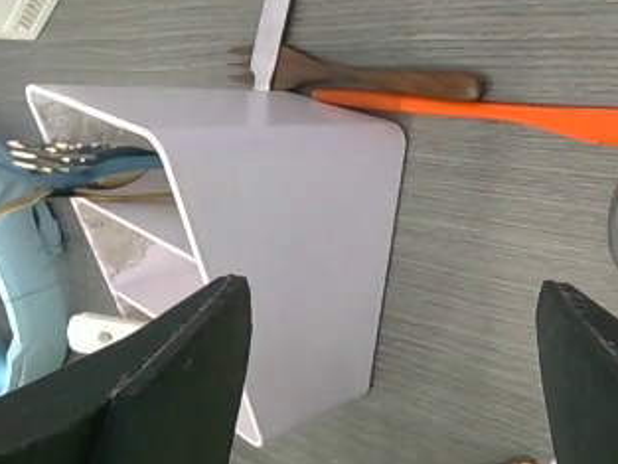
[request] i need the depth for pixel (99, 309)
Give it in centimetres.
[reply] 57.9
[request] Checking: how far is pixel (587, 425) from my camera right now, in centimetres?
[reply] 10.4
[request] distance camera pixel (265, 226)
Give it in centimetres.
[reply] 30.2
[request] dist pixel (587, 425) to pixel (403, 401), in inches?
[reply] 11.0
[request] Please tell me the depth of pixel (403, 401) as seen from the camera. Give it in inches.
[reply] 14.9
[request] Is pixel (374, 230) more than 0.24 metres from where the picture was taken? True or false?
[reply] true
